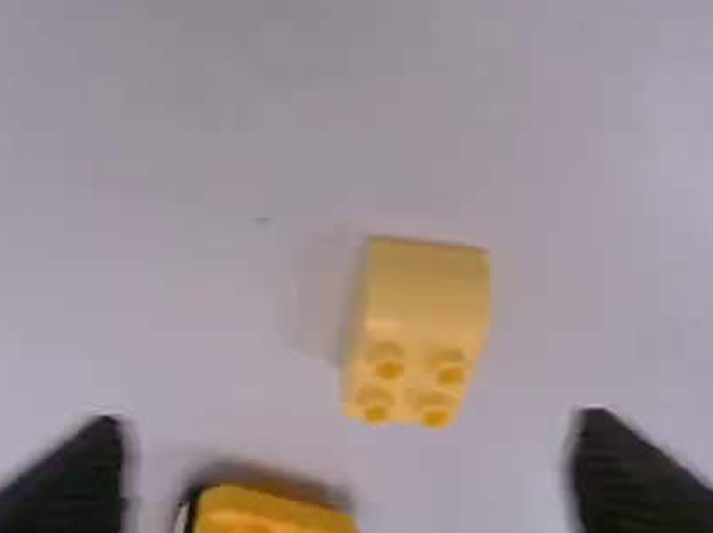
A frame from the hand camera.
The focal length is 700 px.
How far is the small pale-yellow plastic block seen at 419,332 from where the fingertips are (millimetres)?
About 76 mm straight-line.

